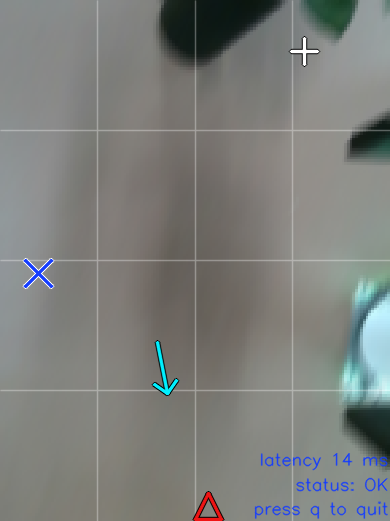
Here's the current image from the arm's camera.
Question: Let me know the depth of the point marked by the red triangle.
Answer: Depth: 59.2 cm.

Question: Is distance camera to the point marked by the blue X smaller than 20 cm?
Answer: no

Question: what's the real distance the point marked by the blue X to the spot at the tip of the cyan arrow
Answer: Approximately 22.7 cm.

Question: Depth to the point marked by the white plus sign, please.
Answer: 64.2 cm.

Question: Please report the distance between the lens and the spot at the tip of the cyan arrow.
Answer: Depth: 55.7 cm.

